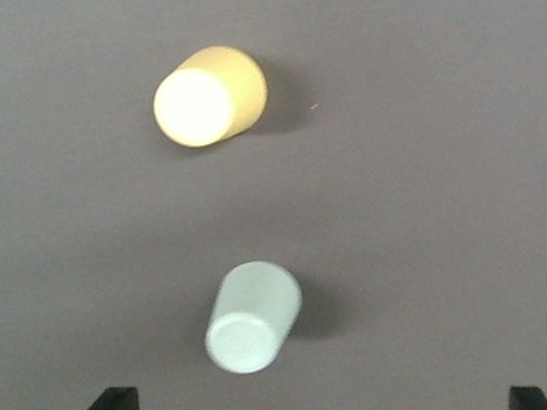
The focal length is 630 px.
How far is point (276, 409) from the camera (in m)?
0.63
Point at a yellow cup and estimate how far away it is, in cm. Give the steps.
Location: (210, 98)
Opposite edges: (190, 58), (230, 137)
Apparent size = √((230 − 190)² + (137 − 58)²) = 89 px
Actual size ≈ 6.7 cm
Distance = focal length × actual size / apparent size = 630 × 6.7 / 89 = 47.4 cm
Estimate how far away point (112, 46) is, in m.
0.53
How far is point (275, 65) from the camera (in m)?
0.53
